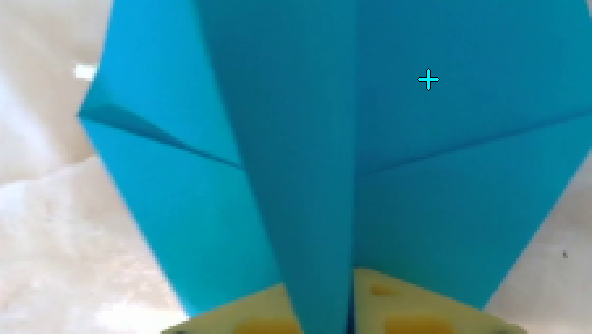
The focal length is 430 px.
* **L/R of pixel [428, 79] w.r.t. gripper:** Right
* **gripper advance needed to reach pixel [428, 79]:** 1 cm
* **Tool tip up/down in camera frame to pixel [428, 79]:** Up
